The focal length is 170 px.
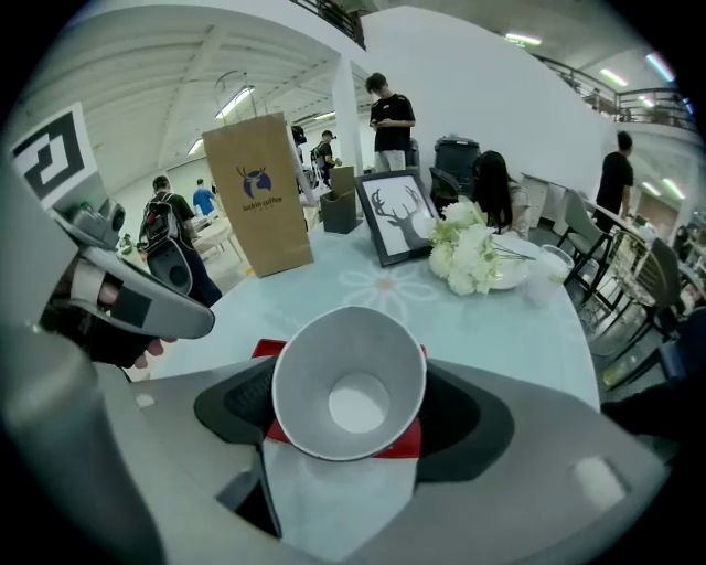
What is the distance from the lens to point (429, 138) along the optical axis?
184.7cm

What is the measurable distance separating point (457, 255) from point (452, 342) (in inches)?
4.46

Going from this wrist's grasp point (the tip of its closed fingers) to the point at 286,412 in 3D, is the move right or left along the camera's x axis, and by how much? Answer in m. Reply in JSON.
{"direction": "left", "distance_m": 0.025}

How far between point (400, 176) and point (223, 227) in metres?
2.080

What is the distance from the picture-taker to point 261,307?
259 millimetres

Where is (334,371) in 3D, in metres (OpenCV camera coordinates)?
(-0.012, 0.066, 0.109)

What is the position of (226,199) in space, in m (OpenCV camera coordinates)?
(-0.197, -0.126, 0.213)

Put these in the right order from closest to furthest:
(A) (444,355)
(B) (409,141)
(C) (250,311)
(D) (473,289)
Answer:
(A) (444,355), (D) (473,289), (C) (250,311), (B) (409,141)

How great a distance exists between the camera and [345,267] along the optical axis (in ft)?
1.034

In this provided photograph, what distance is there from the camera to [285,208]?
25.6 centimetres

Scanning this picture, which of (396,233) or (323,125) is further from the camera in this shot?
(323,125)

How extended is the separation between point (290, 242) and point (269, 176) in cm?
12.0

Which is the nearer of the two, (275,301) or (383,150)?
(275,301)

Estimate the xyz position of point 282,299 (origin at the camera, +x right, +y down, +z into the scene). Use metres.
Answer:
(-0.116, 0.035, 0.268)

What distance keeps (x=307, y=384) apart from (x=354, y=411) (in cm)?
4.4

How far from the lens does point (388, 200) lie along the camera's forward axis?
0.314 meters

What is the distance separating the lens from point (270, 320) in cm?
23.5

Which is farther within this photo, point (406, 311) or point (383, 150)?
point (383, 150)

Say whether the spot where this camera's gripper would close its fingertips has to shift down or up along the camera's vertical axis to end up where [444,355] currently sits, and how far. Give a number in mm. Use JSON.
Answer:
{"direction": "down", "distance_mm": 31}

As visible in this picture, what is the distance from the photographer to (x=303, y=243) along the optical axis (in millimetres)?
309

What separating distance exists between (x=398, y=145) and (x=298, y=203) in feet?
6.369

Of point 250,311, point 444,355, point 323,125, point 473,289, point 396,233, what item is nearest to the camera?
point 444,355

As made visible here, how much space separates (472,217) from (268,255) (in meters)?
0.347

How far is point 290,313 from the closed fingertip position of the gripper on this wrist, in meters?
0.160

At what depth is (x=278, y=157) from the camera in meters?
0.206

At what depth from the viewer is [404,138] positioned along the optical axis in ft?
4.845

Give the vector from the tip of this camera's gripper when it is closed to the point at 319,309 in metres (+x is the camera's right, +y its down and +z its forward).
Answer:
(-0.041, -0.008, 0.134)
